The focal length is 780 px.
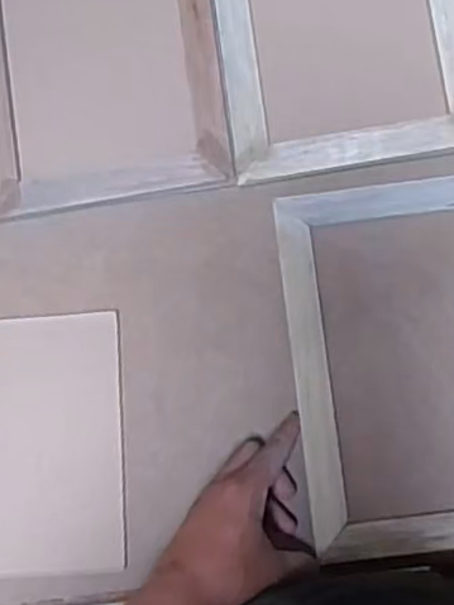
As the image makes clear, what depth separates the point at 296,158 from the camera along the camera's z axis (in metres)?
0.65

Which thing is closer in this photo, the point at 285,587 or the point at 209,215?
the point at 285,587

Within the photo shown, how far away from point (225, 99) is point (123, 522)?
0.36 m

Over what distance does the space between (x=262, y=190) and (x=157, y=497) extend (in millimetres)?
263

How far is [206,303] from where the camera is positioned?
65.0 cm

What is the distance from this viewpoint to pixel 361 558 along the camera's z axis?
1.942 ft

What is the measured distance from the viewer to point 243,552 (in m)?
0.52

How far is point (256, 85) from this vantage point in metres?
0.67

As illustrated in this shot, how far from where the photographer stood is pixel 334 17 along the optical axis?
0.68 m

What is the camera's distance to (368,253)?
2.108 ft

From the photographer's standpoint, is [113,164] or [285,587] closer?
[285,587]

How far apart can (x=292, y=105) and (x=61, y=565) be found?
426 millimetres

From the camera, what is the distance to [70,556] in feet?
2.08

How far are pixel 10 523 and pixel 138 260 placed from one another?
23.9cm

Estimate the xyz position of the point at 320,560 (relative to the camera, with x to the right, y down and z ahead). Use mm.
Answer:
(73, 200, 592)

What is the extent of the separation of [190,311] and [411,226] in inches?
7.70

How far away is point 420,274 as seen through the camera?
0.64 meters

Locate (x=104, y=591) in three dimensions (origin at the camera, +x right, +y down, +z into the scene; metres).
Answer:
(-0.096, 0.230, 0.622)

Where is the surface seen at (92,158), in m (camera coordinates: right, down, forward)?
(-0.109, -0.119, 0.675)

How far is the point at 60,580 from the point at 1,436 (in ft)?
0.42
